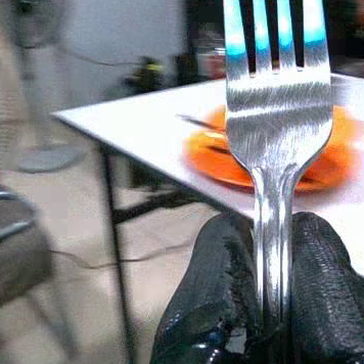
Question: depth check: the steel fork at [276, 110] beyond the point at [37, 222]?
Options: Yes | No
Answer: No

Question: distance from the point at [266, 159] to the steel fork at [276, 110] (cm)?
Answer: 1.5 cm

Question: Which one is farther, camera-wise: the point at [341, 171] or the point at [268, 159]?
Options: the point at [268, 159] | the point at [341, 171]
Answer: the point at [341, 171]

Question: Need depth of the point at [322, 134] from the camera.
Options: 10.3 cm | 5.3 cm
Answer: 10.3 cm

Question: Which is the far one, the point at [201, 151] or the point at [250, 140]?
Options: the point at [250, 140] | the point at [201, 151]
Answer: the point at [201, 151]

